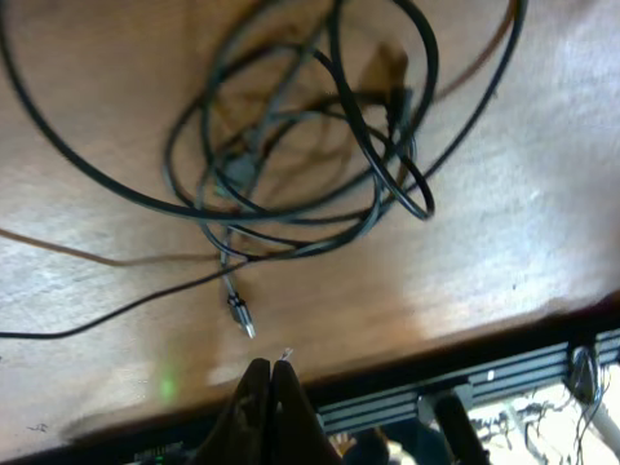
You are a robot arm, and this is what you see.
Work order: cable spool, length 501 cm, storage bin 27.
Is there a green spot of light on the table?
Yes, there is.

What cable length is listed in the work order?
501 cm

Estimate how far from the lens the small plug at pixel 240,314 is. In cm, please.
The small plug at pixel 240,314 lies at roughly 26.8 centimetres from the camera.

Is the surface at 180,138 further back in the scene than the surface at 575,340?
no

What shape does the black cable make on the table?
It forms a messy bundle of overlapping loops.

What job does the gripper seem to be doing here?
Possibly picking up or untangling cables.

